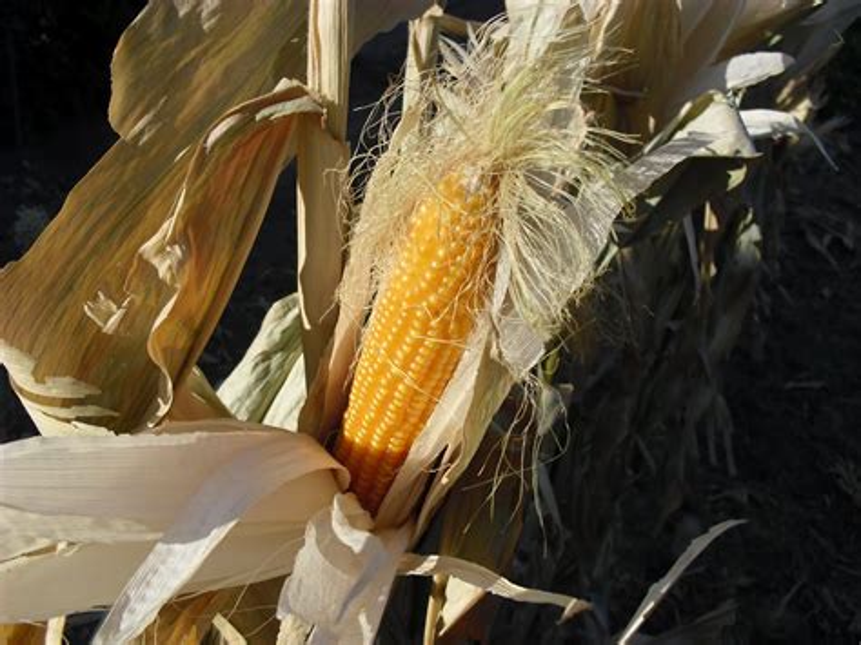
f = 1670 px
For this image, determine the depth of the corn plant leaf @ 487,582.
84.7 centimetres
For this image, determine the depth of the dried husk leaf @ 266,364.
98.7 centimetres
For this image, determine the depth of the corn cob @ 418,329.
78.4 centimetres
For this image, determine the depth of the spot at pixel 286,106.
80.4 centimetres
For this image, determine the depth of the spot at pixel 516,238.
78.0 centimetres
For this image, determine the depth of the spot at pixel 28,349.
82.4 centimetres
